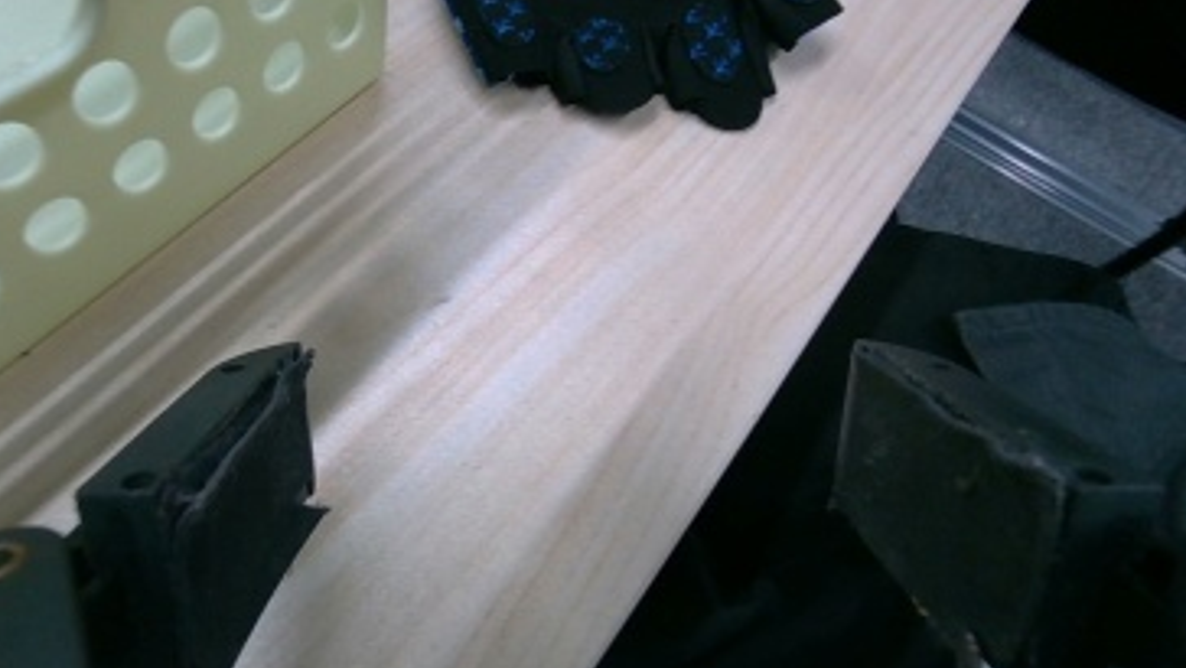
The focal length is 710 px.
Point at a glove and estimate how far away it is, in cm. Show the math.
Pixel: (620, 21)
Edges: (461, 34), (803, 34)
Size in pixels = 803 - 461 = 342 px
Physical size ≈ 8.2 cm
Depth = focal length × physical size / size in pixels = 710 × 8.2 / 342 = 17.0 cm
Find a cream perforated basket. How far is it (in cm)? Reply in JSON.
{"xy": [11, 203], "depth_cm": 9.4}
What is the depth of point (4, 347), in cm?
11.0
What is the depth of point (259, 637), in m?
0.100
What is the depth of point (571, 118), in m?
0.156
